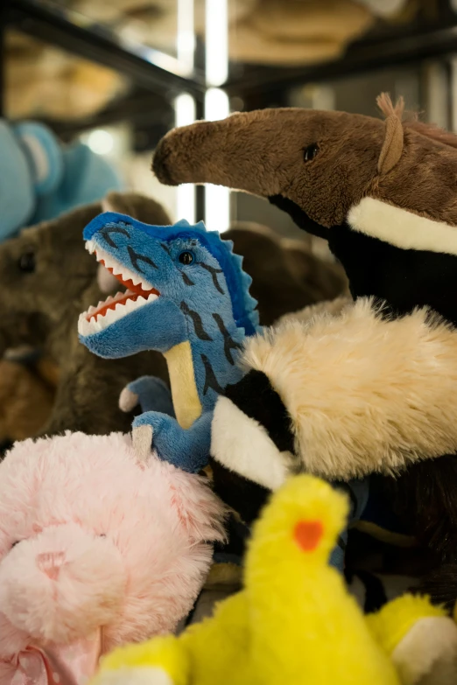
Q1. For this image, determine the depth of the blue dinosaur plush at (180, 328). Give it in centimetres. Tell me briefly.
A1. In this image, the depth of the blue dinosaur plush at (180, 328) is roughly 57.7cm.

